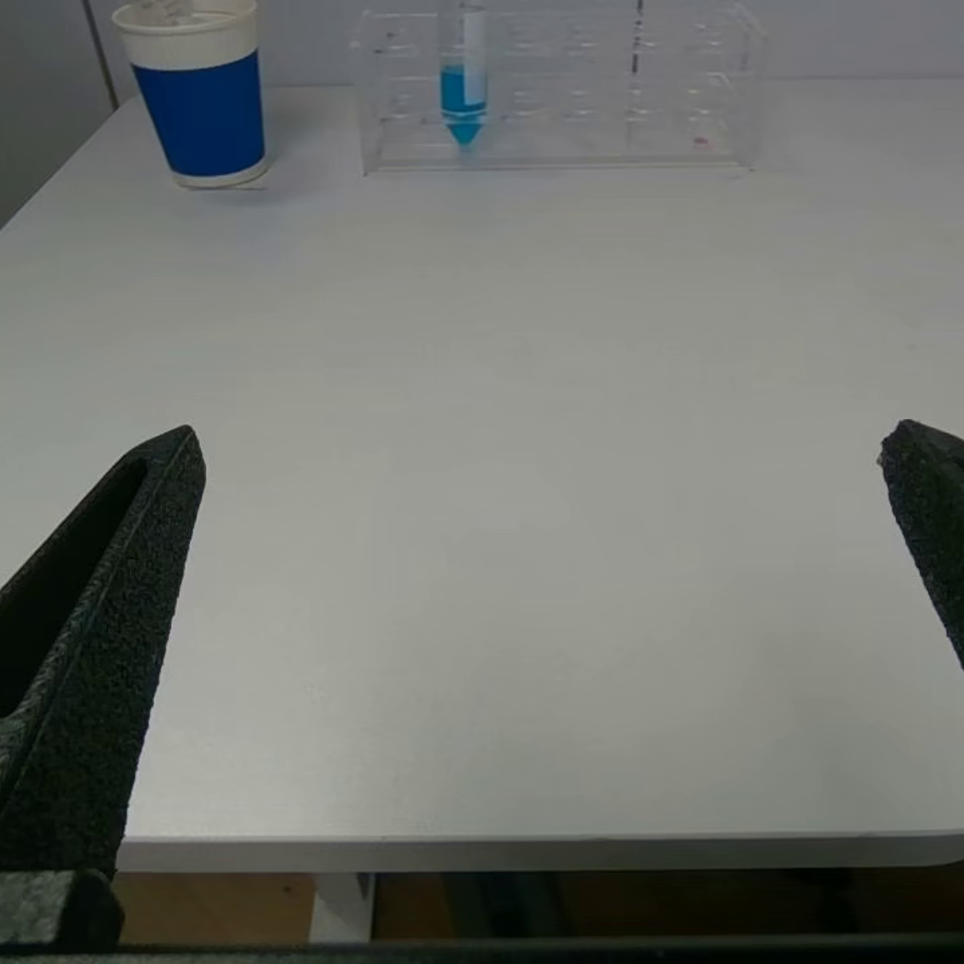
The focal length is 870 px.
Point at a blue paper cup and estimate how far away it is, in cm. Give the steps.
Pixel: (193, 58)
Edge pixels: (144, 98), (260, 89)
Apparent size = sqrt((260 - 144)^2 + (98 - 89)^2) = 116 px
True size: about 6.5 cm
Depth = focal length * true size / apparent size = 870 * 6.5 / 116 = 48.8 cm
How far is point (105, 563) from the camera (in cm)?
9.3
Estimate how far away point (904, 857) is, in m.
0.219
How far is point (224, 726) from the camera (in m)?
0.246
